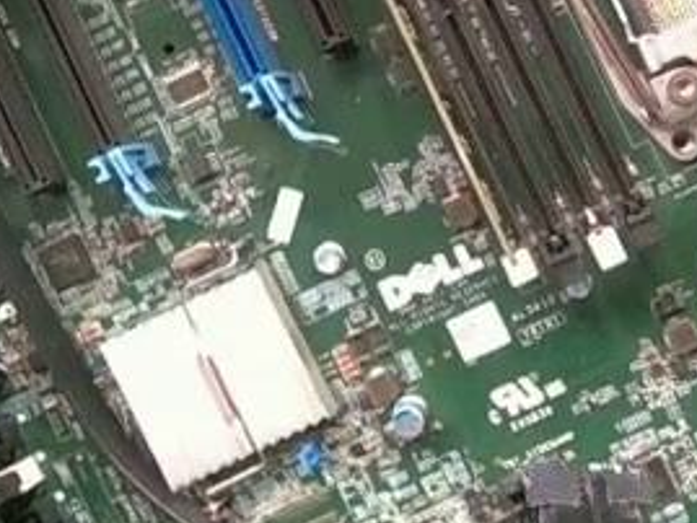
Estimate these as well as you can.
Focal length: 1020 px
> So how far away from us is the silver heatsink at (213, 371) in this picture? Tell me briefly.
Around 26.4 centimetres.
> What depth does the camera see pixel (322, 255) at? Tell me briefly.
26.5 centimetres, roughly.
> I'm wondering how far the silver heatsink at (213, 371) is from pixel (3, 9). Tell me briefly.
My estimate is 10.8 centimetres.
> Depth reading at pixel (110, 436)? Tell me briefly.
It's 27.5 centimetres away.
